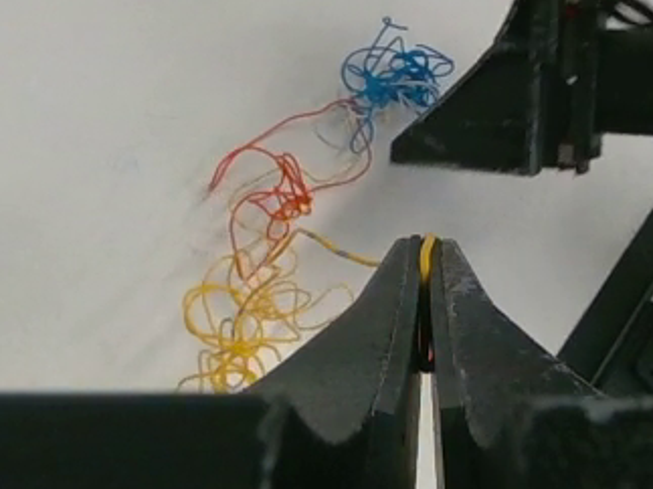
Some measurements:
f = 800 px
In this image, the depth of the surface at [241, 35] is roughly 58.8cm.
Of the surface at [280, 233] and the surface at [534, 19], the one in front from the camera's view is the surface at [534, 19].
The surface at [603, 162] is at a depth of 63.3cm.
From the camera's viewpoint, the farther of the surface at [152, 197] and the surface at [405, 59] is the surface at [405, 59].
Along the camera's viewing axis, the surface at [150, 126] is 54.7cm out.
The estimated distance from the surface at [150, 126] to the surface at [280, 233] is 11.3cm.
